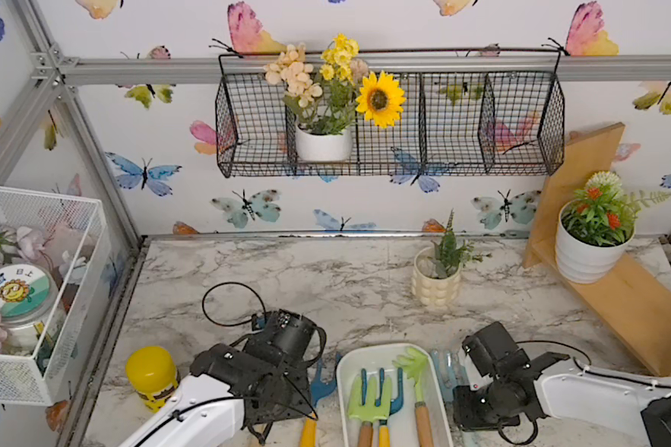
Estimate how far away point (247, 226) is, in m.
1.259
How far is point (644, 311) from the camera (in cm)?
101.9
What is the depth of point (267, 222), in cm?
125.5
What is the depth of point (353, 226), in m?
1.272
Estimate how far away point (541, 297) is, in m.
1.138
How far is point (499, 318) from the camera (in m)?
1.110
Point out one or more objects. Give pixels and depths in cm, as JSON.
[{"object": "white pot red green plant", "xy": [592, 236], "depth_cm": 96.7}, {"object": "wooden stand", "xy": [641, 307], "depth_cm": 103.3}, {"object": "small woven pot plant", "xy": [436, 270], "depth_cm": 104.4}]
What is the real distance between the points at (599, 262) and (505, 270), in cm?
21.4
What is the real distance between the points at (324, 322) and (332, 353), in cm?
8.1
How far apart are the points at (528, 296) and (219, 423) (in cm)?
75.4
